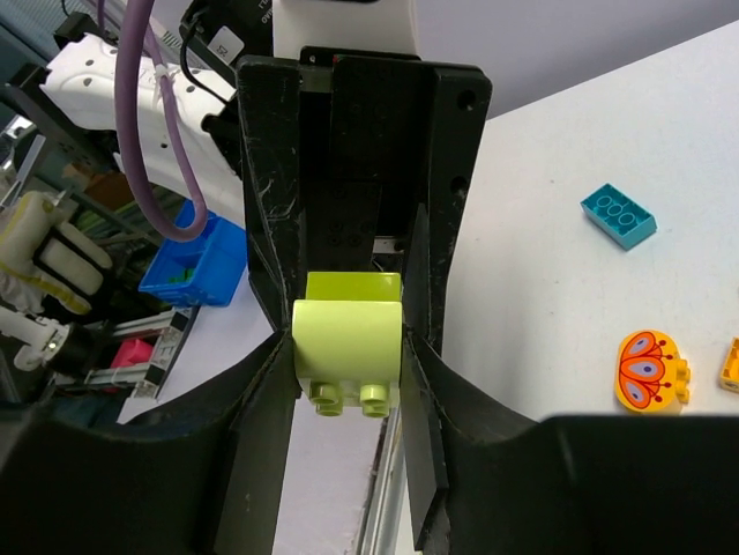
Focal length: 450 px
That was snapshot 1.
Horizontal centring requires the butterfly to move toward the left.
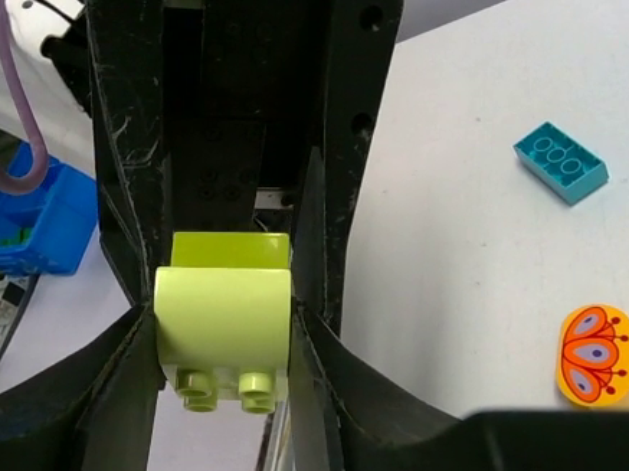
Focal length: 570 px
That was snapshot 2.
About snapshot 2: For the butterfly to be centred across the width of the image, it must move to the left.
